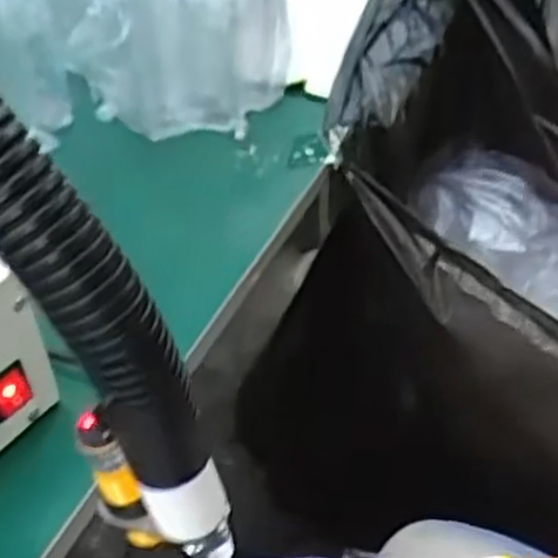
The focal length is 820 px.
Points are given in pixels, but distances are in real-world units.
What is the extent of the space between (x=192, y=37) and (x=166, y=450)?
0.45 m

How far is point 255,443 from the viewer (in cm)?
111.8

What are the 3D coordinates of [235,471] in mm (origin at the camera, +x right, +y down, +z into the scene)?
(-61, 275, 1132)

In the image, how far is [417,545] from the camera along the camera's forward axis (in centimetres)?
60.4

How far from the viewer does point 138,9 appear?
0.63 metres

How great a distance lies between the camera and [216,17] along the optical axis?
0.64 metres

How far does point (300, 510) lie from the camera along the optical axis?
3.692 ft

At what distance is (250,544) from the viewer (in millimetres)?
1140

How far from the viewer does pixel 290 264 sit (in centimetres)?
137.3

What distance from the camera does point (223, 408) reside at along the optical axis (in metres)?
1.23

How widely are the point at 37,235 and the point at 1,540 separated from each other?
0.836 ft

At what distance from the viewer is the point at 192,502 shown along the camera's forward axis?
28.6cm

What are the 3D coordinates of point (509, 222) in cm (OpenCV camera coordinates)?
(22.3, -5.1, 80.0)

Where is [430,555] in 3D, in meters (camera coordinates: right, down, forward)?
(0.117, 0.213, 0.599)
